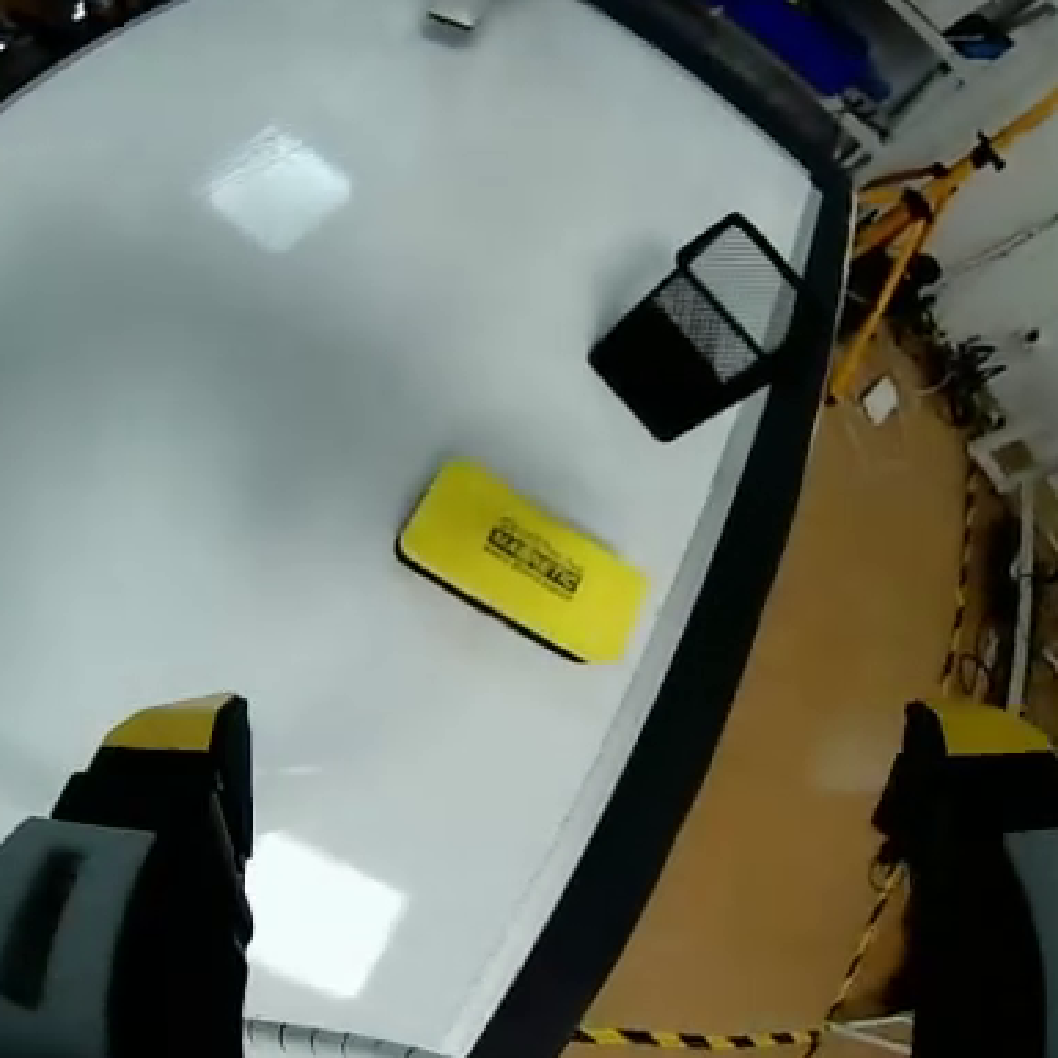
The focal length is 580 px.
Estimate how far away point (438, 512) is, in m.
0.241
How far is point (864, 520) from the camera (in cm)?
161.3
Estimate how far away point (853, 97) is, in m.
1.439
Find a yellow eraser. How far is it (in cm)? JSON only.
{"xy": [482, 539], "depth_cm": 24.4}
